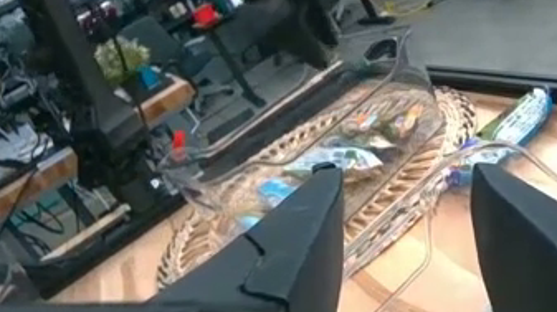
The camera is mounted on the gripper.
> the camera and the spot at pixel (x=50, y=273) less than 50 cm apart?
no
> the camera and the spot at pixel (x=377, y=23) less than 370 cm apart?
no
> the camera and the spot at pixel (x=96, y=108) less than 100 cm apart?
yes
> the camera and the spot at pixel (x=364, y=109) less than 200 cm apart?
yes
